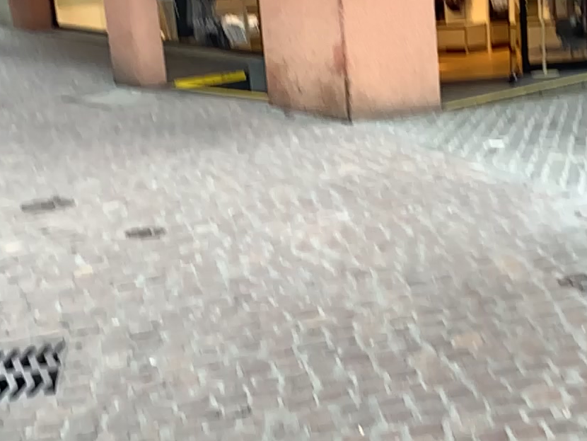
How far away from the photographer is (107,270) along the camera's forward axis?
16.0 ft

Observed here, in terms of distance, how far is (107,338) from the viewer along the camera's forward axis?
4058mm

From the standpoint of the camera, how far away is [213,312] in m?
4.22

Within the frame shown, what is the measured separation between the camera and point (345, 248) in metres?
4.84

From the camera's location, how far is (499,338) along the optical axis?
371cm

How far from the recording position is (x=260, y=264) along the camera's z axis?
4727 mm

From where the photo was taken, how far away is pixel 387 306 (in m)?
4.11
